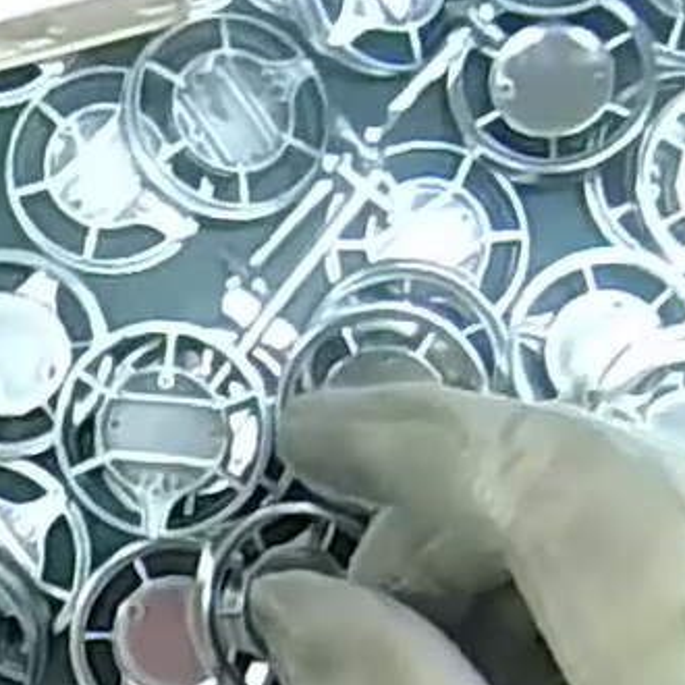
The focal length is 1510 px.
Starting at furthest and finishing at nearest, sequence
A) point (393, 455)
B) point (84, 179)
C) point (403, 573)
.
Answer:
point (84, 179), point (403, 573), point (393, 455)

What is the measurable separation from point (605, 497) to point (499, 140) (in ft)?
0.399

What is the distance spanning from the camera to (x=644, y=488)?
0.187m

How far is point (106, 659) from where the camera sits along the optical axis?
27.8cm

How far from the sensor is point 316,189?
0.287m

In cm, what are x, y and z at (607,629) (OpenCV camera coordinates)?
(3.2, 3.5, 18.0)

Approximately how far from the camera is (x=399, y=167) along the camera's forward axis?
29.3 centimetres

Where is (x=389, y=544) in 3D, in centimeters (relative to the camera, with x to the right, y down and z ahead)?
(0.7, 3.0, 22.2)

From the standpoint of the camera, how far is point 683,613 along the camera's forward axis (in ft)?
0.576

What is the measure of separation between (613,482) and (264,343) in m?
0.109

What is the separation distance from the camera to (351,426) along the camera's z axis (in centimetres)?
20.1

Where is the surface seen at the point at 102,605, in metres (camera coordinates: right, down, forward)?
(-0.044, 0.049, 0.276)

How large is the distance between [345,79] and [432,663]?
134mm

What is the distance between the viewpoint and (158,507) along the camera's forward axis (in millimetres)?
273

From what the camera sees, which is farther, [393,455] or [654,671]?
[393,455]

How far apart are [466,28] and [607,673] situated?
14.7 centimetres

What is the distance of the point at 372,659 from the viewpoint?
0.193 m

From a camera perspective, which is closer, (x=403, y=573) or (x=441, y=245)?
(x=403, y=573)

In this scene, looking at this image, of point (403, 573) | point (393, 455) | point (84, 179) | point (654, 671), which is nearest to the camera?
point (654, 671)

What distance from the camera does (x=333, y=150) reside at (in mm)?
287

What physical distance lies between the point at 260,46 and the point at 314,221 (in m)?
0.035

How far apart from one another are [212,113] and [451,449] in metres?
0.117
